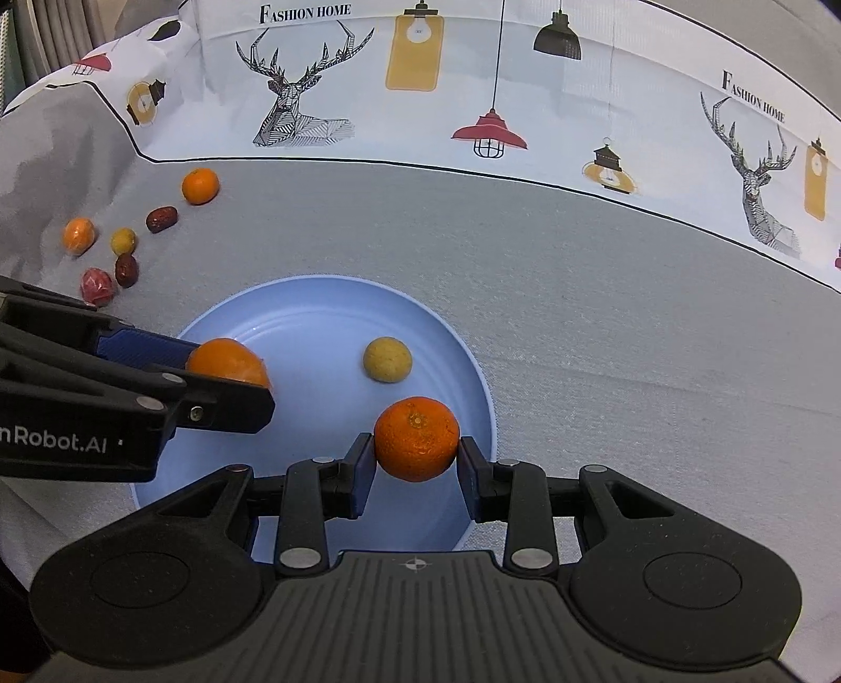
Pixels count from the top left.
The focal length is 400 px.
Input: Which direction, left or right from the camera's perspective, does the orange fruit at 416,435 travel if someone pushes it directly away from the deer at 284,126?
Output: Right.
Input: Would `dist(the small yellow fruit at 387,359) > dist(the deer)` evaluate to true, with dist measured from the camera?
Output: No.
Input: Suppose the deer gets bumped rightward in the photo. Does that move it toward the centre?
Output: Yes.
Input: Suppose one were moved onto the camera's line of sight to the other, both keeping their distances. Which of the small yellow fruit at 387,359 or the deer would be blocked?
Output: The deer.
